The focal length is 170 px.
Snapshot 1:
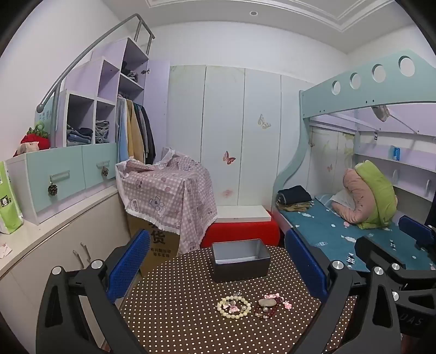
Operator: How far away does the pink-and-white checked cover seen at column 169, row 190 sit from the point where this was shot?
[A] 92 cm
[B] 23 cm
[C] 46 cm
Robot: [A]
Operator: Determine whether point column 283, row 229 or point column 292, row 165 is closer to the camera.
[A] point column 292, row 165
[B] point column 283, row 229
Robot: [B]
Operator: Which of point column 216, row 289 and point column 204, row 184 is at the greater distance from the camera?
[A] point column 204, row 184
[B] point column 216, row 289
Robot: [A]
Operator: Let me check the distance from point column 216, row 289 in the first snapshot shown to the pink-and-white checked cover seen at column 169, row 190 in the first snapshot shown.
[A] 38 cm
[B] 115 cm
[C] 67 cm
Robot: [C]
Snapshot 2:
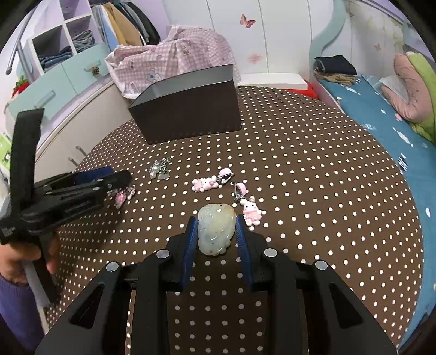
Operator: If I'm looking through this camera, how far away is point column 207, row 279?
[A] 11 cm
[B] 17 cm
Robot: [A]
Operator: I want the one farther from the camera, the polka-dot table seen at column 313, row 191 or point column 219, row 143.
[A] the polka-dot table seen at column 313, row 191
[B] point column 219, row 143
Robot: [B]
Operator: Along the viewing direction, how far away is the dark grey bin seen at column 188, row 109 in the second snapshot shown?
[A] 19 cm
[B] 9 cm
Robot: [A]
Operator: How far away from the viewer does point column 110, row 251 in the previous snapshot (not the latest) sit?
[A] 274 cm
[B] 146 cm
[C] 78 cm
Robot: [C]
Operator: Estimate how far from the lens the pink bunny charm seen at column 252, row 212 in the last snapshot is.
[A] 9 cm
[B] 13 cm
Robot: [B]
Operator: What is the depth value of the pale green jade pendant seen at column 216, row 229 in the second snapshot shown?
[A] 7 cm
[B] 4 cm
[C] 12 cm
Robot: [C]
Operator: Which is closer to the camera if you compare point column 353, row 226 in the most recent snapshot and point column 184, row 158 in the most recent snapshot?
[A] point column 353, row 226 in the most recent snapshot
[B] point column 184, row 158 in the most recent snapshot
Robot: [A]
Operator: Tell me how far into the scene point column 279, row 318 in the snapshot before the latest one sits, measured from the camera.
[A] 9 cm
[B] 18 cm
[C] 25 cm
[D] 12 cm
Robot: [C]
